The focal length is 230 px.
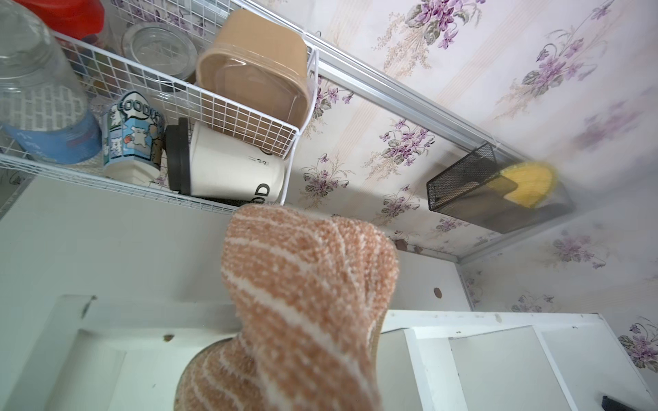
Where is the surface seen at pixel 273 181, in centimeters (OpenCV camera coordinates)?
(-6.7, -2.6, 29.7)

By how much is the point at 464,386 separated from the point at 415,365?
22.2cm

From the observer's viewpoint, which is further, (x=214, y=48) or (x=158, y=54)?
(x=158, y=54)

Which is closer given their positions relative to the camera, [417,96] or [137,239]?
[417,96]

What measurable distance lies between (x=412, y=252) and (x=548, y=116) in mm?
495

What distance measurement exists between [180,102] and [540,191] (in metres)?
0.682

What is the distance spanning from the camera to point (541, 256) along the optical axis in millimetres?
701

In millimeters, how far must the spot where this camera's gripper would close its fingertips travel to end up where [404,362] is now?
109

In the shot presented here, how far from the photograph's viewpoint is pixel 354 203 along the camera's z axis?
2.063ft

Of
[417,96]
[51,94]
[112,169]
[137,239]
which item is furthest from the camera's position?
[137,239]

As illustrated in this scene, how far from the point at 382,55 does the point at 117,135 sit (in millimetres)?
350

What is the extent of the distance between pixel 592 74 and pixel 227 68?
56.5 cm

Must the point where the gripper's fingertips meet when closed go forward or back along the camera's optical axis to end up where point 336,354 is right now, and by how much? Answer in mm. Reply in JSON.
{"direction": "back", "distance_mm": 36}

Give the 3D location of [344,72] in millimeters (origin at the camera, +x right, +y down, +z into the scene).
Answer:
(27, -171, 324)

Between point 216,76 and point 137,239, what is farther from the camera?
point 137,239

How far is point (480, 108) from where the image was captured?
423mm

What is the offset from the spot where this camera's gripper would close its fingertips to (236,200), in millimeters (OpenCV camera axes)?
(-114, -53, 203)

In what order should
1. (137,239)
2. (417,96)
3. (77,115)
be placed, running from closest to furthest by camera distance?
(77,115) → (417,96) → (137,239)

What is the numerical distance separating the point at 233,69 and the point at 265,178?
4.52 inches

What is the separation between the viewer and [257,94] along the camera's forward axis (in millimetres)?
257

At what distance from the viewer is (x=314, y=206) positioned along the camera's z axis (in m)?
0.626

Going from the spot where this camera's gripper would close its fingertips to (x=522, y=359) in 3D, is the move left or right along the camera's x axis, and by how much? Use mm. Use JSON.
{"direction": "right", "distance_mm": 222}

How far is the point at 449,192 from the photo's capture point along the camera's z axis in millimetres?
464

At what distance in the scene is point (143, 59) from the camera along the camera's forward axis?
0.235 metres

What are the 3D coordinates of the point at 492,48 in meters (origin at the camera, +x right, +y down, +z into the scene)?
(0.254, -0.219, 0.348)

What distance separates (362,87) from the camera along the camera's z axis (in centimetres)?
33.7

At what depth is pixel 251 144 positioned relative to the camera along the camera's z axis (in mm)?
315
